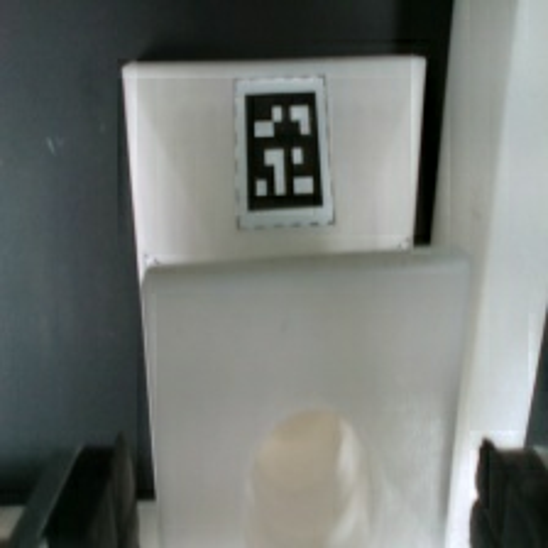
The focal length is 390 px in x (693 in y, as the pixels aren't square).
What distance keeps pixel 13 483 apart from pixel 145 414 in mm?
50

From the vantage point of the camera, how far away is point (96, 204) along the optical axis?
122 millimetres

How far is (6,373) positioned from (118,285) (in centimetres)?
4.2

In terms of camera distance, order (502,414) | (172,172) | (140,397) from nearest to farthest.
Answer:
(172,172)
(502,414)
(140,397)

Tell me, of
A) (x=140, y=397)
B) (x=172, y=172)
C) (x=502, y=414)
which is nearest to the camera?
(x=172, y=172)

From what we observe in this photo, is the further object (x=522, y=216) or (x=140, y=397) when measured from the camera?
(x=140, y=397)

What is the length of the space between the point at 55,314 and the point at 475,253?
5.10 inches

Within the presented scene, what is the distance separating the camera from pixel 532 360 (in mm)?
111

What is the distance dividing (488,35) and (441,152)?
2.5cm

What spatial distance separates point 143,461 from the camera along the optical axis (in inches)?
5.55

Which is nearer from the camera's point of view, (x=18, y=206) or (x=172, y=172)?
(x=172, y=172)

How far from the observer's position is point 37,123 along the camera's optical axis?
0.12 metres

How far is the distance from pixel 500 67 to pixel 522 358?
0.153ft

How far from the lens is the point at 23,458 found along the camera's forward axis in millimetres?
137

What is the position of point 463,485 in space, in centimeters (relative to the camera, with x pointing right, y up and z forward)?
(5.6, -3.6, 11.6)

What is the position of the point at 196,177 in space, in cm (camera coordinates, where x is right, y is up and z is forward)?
(-2.0, 1.3, 9.4)

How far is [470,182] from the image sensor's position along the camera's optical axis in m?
0.11

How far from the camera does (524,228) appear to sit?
0.338 feet

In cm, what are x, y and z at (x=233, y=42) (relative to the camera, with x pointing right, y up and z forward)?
(-1.3, 3.8, 11.6)

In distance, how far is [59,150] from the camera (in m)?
0.12

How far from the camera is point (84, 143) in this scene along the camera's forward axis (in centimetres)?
11.8

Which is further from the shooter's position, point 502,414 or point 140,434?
point 140,434

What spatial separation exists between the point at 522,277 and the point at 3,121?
0.15 m
